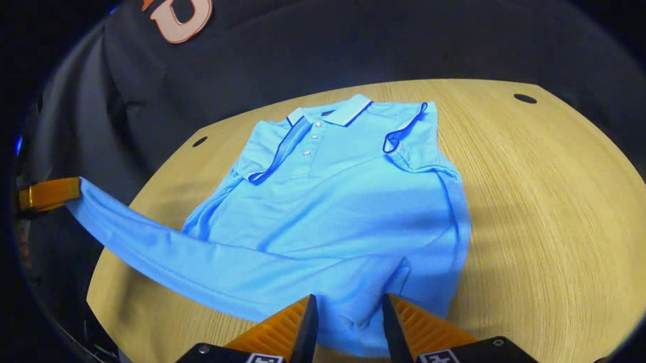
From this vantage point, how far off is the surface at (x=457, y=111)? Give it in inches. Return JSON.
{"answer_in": 11.6}
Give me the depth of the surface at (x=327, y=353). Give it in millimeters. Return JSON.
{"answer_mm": 111}
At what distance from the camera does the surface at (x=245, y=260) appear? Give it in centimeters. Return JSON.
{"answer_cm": 18.2}
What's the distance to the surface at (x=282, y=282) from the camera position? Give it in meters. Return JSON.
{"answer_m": 0.160}
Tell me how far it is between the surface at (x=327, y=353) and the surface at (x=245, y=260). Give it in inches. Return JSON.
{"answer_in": 4.5}
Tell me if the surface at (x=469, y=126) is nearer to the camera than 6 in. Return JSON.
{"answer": false}
